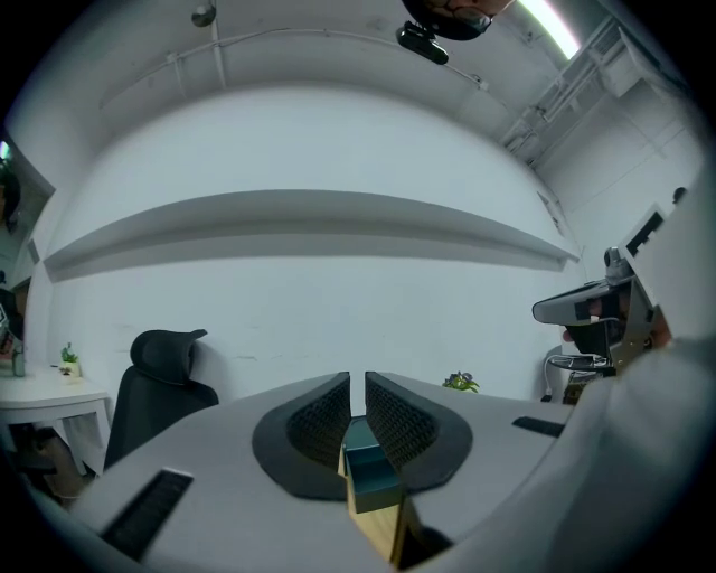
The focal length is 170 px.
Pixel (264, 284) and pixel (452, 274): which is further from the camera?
pixel (452, 274)
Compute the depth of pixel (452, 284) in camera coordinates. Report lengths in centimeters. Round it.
roughly 68 cm
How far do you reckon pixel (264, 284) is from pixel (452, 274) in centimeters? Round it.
roughly 75 cm
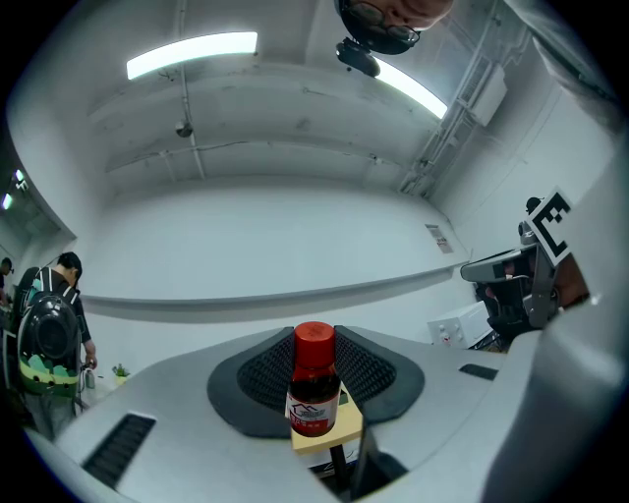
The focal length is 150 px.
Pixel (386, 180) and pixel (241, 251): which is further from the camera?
pixel (386, 180)
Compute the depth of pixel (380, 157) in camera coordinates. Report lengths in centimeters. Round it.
roughly 182 cm
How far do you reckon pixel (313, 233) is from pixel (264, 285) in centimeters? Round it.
roughly 67 cm
